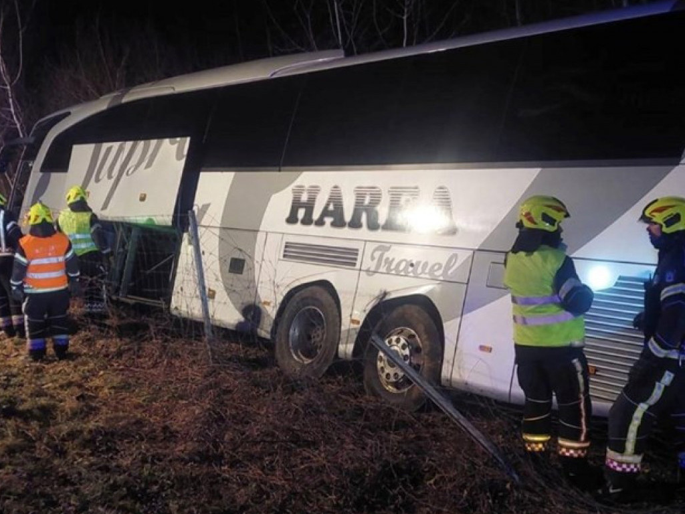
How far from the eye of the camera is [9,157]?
12822 mm

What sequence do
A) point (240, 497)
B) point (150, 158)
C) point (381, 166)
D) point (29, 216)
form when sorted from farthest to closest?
point (150, 158), point (29, 216), point (381, 166), point (240, 497)

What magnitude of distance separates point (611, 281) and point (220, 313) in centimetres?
437

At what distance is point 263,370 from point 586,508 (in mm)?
3252

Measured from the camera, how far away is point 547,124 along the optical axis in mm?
4570

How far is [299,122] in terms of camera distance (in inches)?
251

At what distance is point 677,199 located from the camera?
147 inches

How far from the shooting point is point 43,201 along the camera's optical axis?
1058 centimetres

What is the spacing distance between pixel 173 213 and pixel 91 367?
2.12 m

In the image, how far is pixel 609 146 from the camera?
4.27 m

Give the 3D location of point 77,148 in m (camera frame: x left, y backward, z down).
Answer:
(4.24, -9.79, -1.74)

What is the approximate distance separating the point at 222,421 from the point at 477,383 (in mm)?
1976

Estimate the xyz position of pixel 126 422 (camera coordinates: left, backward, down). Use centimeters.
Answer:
(168, -475, 128)

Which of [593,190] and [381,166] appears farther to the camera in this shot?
[381,166]

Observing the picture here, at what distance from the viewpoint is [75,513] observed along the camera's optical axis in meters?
3.48

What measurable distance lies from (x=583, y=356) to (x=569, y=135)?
61.0 inches

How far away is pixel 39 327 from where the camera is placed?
665 cm

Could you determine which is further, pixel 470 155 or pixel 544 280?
pixel 470 155

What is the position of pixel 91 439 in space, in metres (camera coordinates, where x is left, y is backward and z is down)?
(1.83, -4.48, 1.33)

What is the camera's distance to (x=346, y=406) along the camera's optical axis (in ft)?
16.2

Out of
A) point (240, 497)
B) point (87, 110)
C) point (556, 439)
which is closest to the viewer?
point (240, 497)

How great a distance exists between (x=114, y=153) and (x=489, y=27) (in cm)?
883
